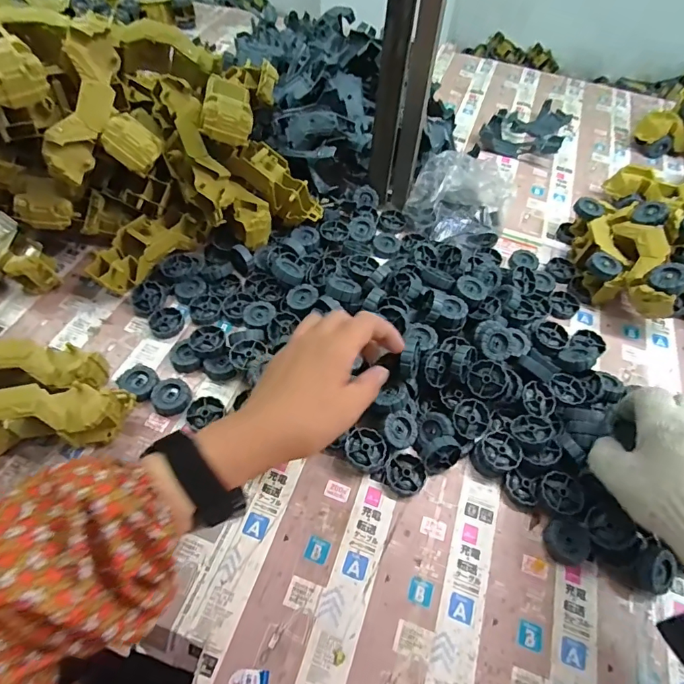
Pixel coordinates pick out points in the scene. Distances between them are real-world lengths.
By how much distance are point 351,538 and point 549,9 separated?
6.571 feet

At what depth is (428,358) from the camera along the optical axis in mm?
467

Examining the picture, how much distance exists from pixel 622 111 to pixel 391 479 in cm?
90.8

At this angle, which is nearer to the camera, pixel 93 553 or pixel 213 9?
pixel 93 553

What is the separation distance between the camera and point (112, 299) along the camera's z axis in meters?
0.56

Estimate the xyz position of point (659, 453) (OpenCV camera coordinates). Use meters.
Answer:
(0.241, 0.085, 0.341)

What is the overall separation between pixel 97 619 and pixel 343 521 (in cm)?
22.0

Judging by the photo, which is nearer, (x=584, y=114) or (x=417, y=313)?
(x=417, y=313)

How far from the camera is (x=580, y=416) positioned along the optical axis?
1.529ft

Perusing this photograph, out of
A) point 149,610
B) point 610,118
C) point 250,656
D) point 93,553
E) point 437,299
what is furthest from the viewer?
point 610,118

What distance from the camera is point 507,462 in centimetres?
44.3

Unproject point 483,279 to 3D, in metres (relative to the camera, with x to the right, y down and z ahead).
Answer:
(0.170, -0.076, 0.541)

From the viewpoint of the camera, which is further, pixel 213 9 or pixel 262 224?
pixel 213 9

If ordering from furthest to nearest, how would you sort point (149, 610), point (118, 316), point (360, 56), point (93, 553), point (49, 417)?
point (360, 56)
point (118, 316)
point (49, 417)
point (149, 610)
point (93, 553)

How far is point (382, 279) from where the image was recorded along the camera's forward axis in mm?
490

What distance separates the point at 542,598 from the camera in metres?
0.40

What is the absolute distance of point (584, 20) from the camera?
1.65 m

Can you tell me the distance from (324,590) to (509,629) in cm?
15.9

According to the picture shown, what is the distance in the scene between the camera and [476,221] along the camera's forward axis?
621 millimetres

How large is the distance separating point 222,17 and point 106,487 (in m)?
1.23

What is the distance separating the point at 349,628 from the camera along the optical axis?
36.8 cm

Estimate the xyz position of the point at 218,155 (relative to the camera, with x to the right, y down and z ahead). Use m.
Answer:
(-0.157, -0.236, 0.568)

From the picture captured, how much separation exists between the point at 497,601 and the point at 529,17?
198.6 centimetres
